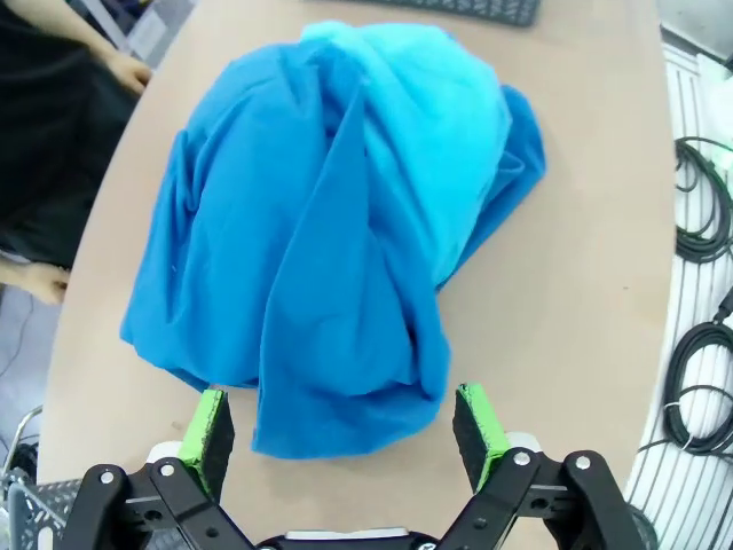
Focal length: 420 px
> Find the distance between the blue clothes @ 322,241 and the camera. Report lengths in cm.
Approx. 20.9 centimeters.
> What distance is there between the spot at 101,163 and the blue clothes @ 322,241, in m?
Approx. 0.497 meters.
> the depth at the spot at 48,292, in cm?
Approx. 54.6 centimeters.
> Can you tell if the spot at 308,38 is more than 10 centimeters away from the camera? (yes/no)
Yes.
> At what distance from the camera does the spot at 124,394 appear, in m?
Approx. 0.349 meters.
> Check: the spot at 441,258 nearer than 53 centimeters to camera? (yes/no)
Yes.
